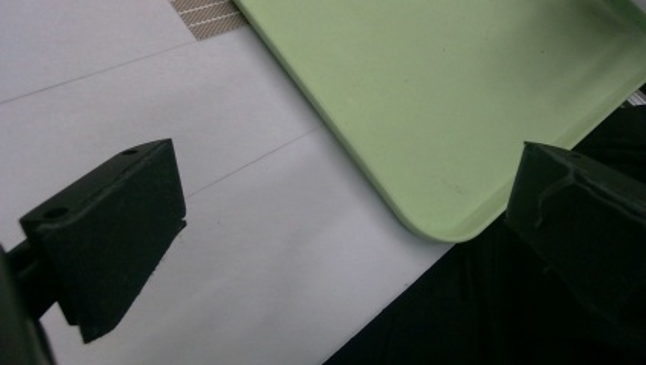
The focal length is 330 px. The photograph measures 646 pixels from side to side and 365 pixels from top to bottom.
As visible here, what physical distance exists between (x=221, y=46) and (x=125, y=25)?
0.058 metres

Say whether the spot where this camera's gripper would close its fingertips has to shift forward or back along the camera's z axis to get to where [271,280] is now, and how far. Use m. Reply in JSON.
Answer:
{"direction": "forward", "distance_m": 0.058}

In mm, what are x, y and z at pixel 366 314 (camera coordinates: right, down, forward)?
(22, 68, 171)

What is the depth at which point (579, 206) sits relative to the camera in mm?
66

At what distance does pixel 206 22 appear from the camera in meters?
0.220

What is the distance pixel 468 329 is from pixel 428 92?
0.159 meters

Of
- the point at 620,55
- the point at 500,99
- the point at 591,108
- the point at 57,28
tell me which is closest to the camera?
the point at 57,28

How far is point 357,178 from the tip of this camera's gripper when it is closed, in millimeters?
96

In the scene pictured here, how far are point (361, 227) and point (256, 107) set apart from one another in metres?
0.097

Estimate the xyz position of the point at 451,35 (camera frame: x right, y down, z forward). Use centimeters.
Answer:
(10.6, -12.1, 27.1)

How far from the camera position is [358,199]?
196 mm

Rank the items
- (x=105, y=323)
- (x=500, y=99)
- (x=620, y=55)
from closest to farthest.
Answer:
1. (x=105, y=323)
2. (x=500, y=99)
3. (x=620, y=55)

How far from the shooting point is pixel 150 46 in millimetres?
202

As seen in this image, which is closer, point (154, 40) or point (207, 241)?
point (207, 241)

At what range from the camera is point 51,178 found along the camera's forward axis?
15.9cm

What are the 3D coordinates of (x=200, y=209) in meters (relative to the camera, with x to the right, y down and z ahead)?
(-0.064, 0.014, 0.171)

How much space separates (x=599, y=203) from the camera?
2.43 inches

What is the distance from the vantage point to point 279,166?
0.192 m

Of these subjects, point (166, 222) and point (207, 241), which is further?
point (207, 241)

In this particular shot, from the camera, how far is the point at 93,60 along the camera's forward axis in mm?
189

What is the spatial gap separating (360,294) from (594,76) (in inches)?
11.86

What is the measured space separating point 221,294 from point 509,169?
7.98 inches

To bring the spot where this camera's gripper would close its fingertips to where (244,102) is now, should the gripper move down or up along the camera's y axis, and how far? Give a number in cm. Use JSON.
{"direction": "up", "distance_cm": 4.5}

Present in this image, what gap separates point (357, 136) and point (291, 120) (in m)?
0.042

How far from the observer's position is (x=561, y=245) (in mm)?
70

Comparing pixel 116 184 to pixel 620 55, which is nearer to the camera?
pixel 116 184

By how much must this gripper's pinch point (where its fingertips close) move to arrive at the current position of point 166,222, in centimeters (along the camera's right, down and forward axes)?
(-4.3, 1.5, -2.7)
